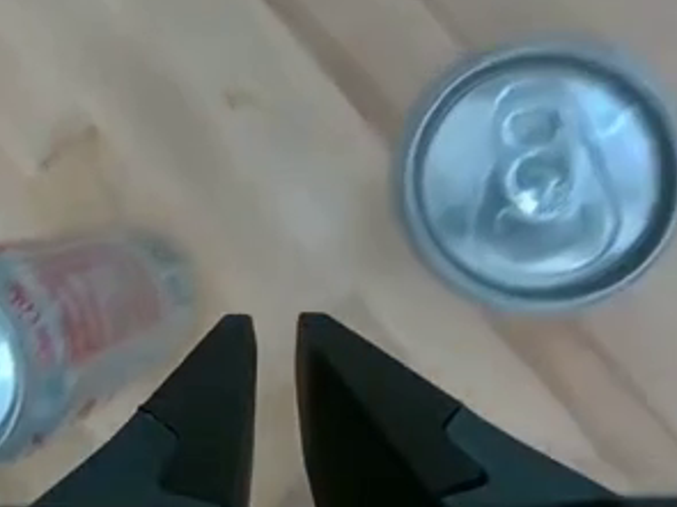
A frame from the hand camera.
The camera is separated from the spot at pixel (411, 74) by 0.283 m.
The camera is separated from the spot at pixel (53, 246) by 0.230 m.
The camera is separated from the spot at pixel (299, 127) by 0.292 m.
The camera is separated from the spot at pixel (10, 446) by 0.196 m.
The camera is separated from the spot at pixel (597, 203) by 0.164 m.
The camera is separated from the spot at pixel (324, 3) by 0.285 m.
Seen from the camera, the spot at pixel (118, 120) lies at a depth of 0.304 m.
